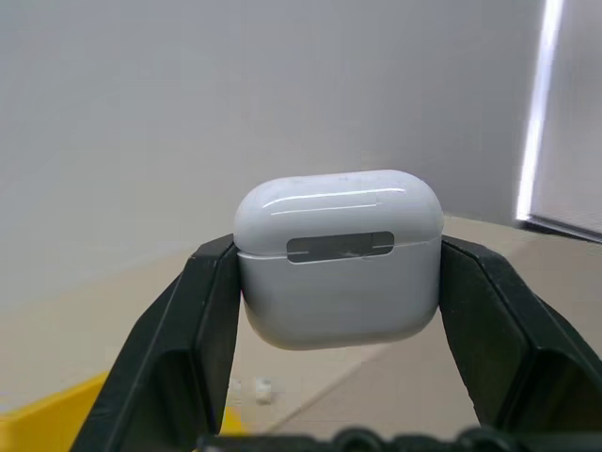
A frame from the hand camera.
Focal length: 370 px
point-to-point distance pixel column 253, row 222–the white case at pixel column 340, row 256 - 2 cm
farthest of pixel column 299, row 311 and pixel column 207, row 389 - pixel column 299, row 311
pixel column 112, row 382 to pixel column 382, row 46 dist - 90 cm
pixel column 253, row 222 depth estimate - 8 cm
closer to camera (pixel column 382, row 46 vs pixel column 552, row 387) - pixel column 552, row 387
